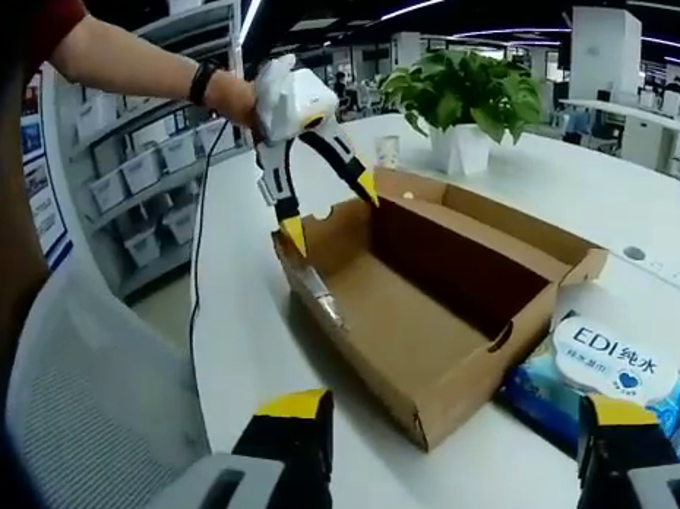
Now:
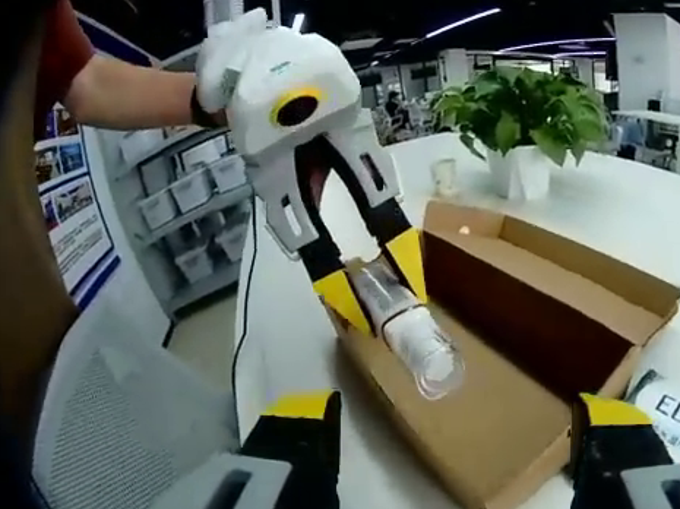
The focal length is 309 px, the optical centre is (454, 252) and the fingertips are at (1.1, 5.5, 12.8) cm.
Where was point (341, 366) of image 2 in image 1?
[292, 306]
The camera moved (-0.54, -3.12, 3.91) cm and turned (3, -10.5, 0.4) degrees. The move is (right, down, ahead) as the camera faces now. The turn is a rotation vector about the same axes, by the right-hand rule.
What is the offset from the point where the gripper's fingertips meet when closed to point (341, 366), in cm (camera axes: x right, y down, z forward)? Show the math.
Same point in image 1: (292, 306)
Lens distortion: too large to triangulate
Depth by eye ≈ 31.7 cm
Right of the camera ≈ -12.9 cm
Down from the camera ≈ 13.0 cm
Offset = (right, down, depth) − fingertips = (-12.9, 13.0, 31.7) − (1.1, 5.5, 12.8) = (-14.0, 7.5, 18.9) cm
Between the fingers? no
